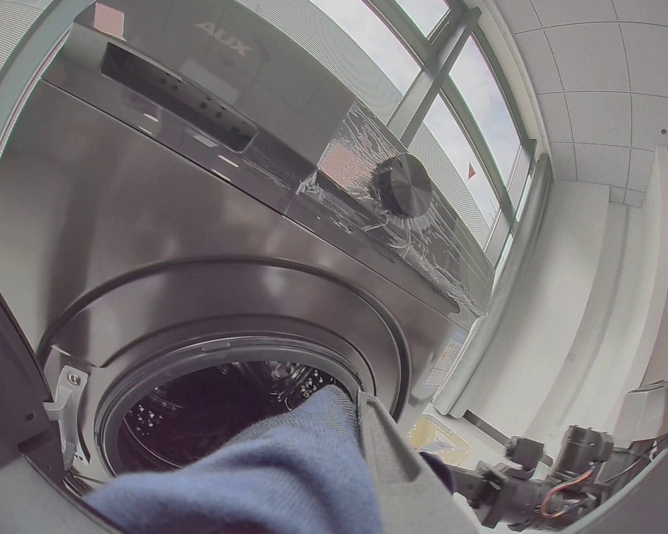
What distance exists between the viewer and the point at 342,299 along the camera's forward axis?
0.217 meters

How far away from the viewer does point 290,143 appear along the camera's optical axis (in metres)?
0.144

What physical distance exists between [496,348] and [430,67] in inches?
91.17

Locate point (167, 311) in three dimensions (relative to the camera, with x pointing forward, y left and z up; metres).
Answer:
(0.148, 0.120, -0.032)

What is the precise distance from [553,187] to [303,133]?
3.203m

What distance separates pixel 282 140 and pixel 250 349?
0.159 metres

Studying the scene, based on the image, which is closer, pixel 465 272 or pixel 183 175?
pixel 183 175

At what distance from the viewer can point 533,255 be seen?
192.4 cm

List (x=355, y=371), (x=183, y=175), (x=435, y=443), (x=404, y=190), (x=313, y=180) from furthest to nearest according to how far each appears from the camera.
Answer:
(x=435, y=443), (x=355, y=371), (x=404, y=190), (x=313, y=180), (x=183, y=175)

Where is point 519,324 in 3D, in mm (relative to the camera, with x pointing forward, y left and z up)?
(1805, -1748, -538)

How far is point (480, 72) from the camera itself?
1274 millimetres

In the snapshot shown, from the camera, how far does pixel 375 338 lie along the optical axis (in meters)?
0.252

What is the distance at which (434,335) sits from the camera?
30.2 cm

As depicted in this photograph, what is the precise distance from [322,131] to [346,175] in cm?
3.8

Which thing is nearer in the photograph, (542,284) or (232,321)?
(232,321)

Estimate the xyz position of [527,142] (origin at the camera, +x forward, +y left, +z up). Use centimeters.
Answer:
(189.9, -209.5, 137.2)

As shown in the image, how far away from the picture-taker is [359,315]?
0.232m

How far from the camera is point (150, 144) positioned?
0.111m

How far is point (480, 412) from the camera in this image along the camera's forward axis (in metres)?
1.731

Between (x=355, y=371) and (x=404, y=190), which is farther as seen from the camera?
(x=355, y=371)

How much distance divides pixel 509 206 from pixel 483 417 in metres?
1.989

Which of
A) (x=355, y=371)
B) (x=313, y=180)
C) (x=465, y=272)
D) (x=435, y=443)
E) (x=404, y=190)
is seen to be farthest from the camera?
(x=435, y=443)

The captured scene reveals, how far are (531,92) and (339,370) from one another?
2.652 metres
